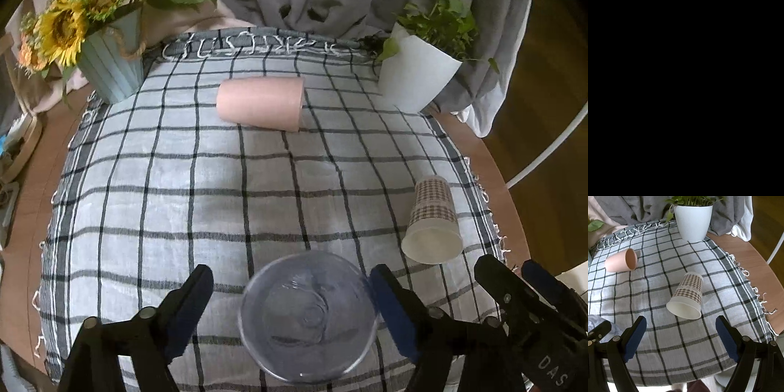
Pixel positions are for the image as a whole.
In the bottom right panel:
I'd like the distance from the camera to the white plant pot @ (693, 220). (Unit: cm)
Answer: 29.7 cm.
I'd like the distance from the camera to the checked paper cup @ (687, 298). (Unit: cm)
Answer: 19.6 cm.
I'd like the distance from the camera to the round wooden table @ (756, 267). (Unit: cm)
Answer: 31.8 cm.
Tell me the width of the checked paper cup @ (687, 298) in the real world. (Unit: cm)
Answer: 5.9 cm.
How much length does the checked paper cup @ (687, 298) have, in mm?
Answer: 103 mm.
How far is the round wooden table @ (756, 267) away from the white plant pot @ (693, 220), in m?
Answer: 0.285 m.
